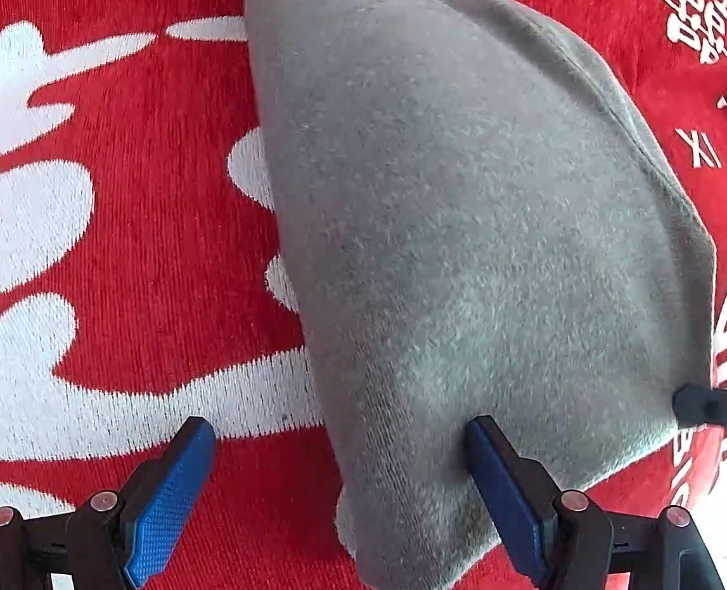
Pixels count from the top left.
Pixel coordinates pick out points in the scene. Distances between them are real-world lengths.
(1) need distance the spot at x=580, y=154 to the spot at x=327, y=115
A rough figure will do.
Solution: 128 millimetres
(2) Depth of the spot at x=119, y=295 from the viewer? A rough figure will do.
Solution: 137 millimetres
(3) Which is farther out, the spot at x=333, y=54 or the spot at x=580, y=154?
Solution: The spot at x=580, y=154
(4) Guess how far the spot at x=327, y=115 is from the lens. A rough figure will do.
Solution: 131 millimetres
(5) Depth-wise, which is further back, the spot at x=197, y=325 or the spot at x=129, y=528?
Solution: The spot at x=197, y=325
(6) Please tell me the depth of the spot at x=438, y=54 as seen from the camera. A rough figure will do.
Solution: 146 millimetres
